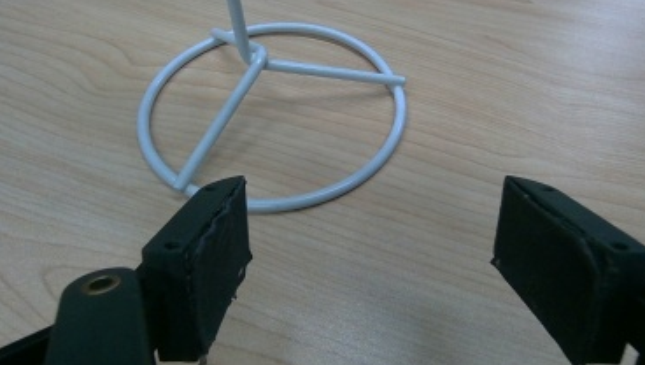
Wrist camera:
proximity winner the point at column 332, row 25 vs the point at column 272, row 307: The point at column 272, row 307
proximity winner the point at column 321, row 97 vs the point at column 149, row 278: The point at column 149, row 278
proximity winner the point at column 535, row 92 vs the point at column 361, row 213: The point at column 361, row 213
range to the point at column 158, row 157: 174mm
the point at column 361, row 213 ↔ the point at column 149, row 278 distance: 101mm
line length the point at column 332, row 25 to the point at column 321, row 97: 69mm
